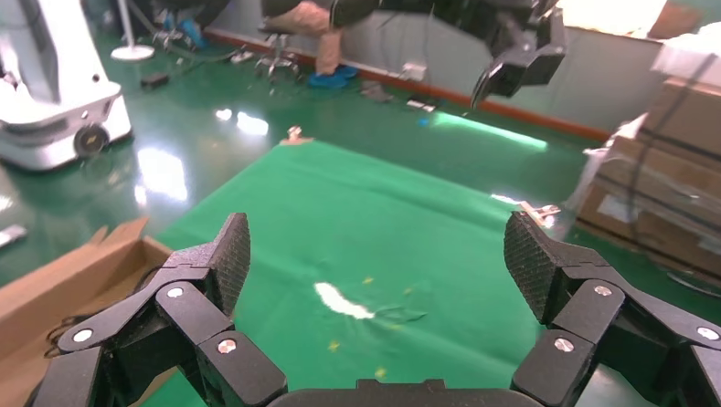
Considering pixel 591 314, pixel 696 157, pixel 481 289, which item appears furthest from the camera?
pixel 696 157

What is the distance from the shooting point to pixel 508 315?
589 millimetres

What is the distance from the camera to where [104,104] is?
221.6cm

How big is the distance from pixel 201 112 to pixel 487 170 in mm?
1971

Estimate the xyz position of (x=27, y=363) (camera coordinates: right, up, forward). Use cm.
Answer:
(-38.7, -18.7, 45.2)

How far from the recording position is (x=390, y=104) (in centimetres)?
310.4

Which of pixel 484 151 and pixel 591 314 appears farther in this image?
pixel 484 151

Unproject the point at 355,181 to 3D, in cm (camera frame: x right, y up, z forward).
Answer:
(-1.0, 4.7, 83.0)

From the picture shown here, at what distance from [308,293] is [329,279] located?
0.133 ft

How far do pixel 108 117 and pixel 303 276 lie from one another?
2.235 metres

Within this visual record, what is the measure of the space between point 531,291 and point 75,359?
0.130 m

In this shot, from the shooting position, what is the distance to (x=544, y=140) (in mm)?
2836

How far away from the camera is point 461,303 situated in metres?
0.597

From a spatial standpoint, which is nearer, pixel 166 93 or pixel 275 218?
pixel 275 218

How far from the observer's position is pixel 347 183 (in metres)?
0.819

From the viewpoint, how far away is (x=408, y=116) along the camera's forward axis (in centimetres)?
296.5

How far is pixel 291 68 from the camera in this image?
362.1cm

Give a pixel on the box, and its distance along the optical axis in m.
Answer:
(20,316), 0.469 m
